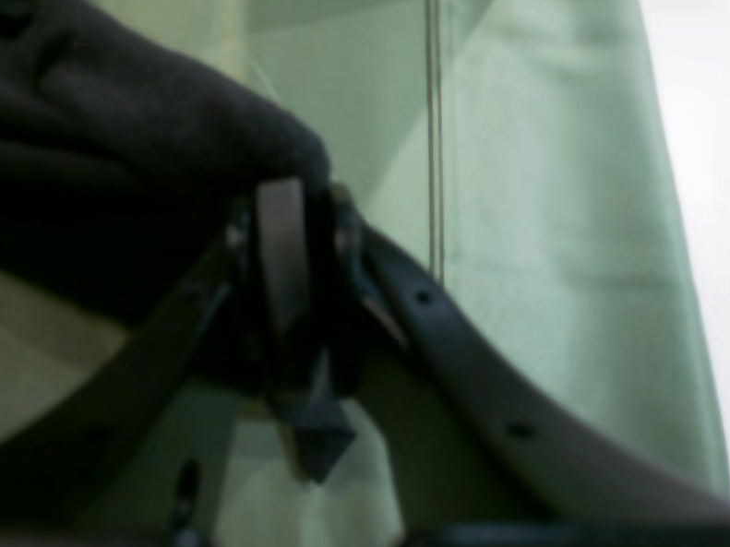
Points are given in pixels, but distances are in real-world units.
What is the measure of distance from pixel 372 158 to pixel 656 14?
0.26 m

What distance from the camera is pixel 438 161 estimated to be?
0.32m

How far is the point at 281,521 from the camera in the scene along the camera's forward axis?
0.819 feet

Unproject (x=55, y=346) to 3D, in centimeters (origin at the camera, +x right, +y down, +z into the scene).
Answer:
(-15.3, 3.6, 23.5)

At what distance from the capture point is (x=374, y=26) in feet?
1.09

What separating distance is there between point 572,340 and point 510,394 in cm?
27.1

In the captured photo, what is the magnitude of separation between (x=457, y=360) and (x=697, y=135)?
388mm

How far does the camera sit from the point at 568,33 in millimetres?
371

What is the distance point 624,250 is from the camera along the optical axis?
337 millimetres

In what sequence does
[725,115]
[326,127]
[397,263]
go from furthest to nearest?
[725,115] > [326,127] > [397,263]

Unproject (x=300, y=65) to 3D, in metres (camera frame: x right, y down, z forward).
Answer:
(-0.041, -0.131, 0.311)

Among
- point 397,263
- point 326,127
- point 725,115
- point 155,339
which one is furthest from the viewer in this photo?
point 725,115

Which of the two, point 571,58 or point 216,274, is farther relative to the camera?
point 571,58

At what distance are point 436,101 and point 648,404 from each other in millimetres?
223

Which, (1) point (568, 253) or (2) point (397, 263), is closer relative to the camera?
(2) point (397, 263)

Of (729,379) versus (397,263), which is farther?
(729,379)

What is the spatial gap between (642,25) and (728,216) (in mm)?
151

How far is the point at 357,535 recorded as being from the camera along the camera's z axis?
25.8cm

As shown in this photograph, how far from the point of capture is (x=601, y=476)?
0.06 metres

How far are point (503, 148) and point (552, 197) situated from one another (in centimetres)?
4.4

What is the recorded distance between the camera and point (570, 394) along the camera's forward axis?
1.007 ft

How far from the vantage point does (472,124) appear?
334 millimetres

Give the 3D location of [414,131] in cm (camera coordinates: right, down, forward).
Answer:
(3.0, -9.0, 32.2)
